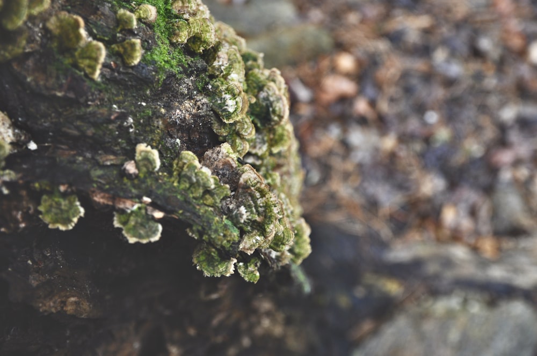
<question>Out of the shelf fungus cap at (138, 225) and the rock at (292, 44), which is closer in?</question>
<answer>shelf fungus cap</answer>
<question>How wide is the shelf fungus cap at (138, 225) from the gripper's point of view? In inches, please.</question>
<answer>1.0</answer>
